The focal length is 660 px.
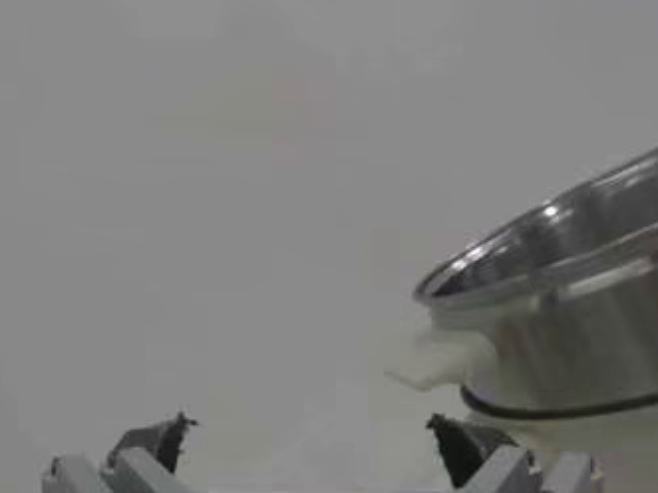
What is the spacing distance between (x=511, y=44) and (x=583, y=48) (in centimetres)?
8.2

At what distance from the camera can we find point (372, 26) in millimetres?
683

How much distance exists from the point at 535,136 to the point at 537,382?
1.459ft

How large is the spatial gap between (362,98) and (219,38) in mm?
155

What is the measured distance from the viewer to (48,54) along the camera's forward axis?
61.2 cm

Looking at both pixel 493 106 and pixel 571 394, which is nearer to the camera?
pixel 571 394

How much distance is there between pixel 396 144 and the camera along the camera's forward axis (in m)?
0.68

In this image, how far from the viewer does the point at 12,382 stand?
605mm

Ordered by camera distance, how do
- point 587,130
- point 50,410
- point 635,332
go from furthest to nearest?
point 587,130
point 50,410
point 635,332

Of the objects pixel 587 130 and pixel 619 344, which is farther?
pixel 587 130

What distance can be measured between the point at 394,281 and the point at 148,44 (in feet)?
1.11

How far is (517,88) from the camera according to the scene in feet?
2.34

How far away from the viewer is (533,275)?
30.4 centimetres

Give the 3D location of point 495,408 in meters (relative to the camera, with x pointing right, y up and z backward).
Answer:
(0.089, -0.087, -0.356)

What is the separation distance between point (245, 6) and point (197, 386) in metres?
0.38

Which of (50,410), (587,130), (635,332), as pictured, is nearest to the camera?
(635,332)

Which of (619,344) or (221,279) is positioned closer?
(619,344)

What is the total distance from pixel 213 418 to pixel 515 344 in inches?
15.85

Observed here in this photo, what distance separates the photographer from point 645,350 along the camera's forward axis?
0.29 meters

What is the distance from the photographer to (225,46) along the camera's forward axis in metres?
0.65

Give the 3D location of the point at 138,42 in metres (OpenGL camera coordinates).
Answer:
(-0.186, 0.197, -0.631)

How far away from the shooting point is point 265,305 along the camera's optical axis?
2.142 feet

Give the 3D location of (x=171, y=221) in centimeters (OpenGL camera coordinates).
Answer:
(-15.5, 2.4, -63.5)
